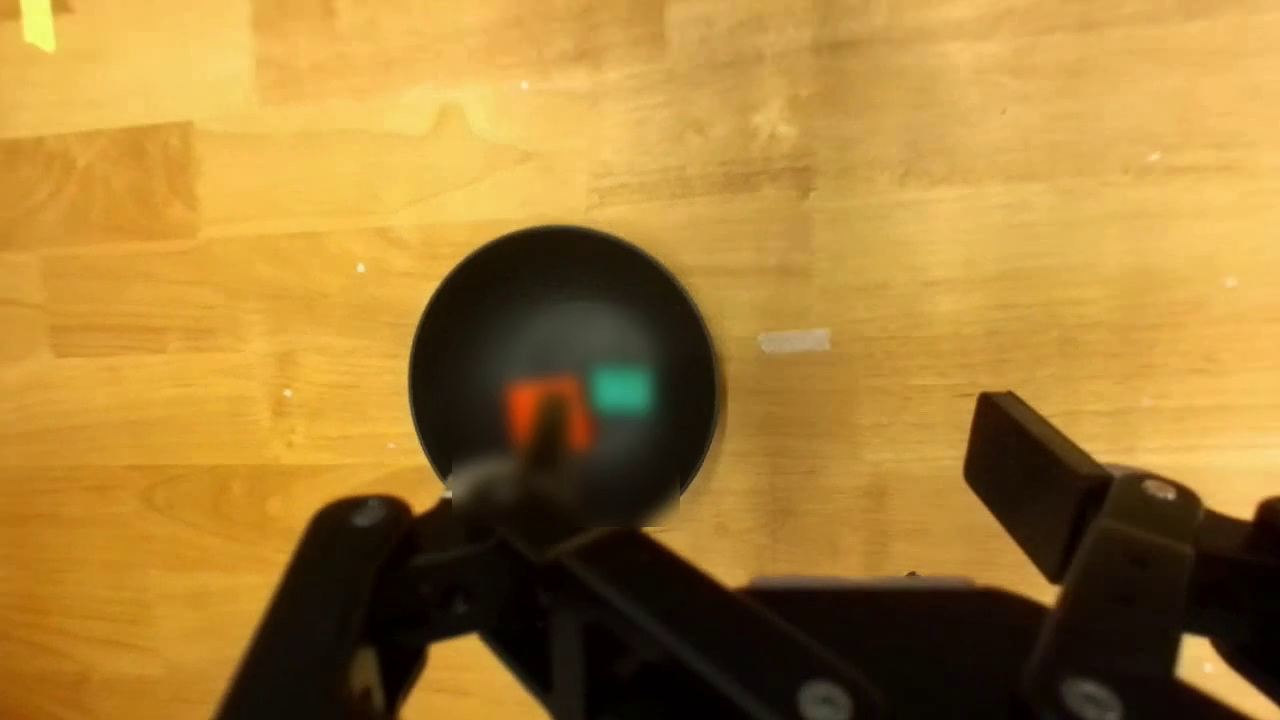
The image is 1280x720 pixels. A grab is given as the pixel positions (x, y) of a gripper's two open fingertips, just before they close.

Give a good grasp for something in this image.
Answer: [[519, 221], [554, 318]]

